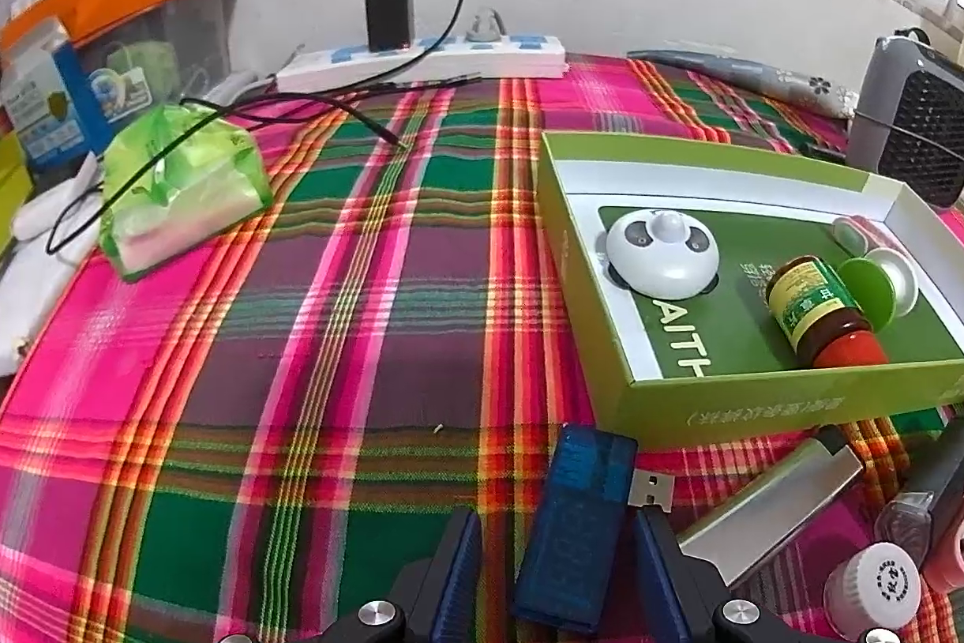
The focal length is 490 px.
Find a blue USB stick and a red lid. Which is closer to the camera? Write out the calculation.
Blue USB stick: pixel (560, 589), depth ≈ 10.5 cm
Red lid: pixel (859, 347), depth ≈ 13.8 cm
Depths: 10.5 < 13.8
Closer to the camera: blue USB stick
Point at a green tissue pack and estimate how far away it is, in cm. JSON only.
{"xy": [209, 183], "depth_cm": 17.3}
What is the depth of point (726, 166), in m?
0.220
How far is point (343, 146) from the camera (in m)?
0.253
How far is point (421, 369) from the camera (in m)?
0.157
